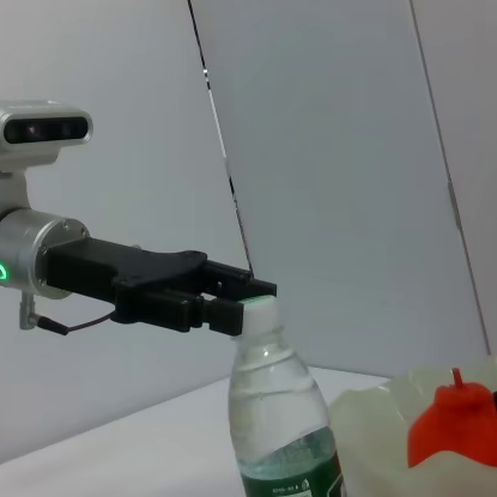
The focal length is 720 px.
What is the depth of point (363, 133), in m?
0.82
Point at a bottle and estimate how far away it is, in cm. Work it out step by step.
Position in the image: (283, 437)
Endpoints: (228, 412), (320, 393)
Span in the image = √((320 - 228)² + (412 - 393)²) = 94 px
Real span ≈ 5.8 cm
Depth = focal length × real span / span in the image = 720 × 5.8 / 94 = 44.4 cm
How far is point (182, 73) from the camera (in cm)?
105.5
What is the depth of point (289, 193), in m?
0.96
